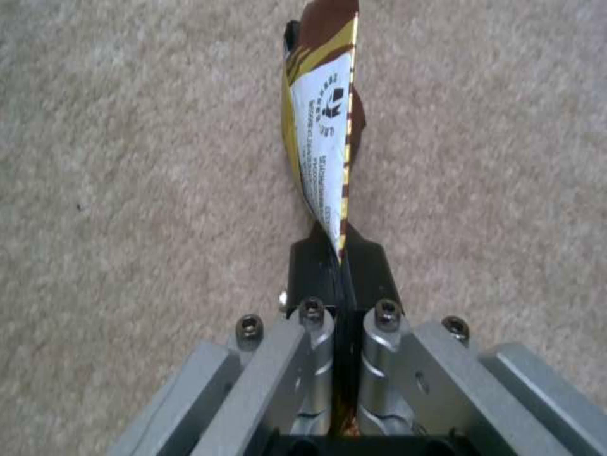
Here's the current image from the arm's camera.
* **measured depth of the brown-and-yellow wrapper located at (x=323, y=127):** 114 millimeters.
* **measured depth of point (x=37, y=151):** 169 millimeters.
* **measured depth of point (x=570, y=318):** 151 millimeters.
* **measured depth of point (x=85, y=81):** 178 millimeters.
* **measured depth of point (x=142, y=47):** 183 millimeters.
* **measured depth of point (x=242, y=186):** 164 millimeters.
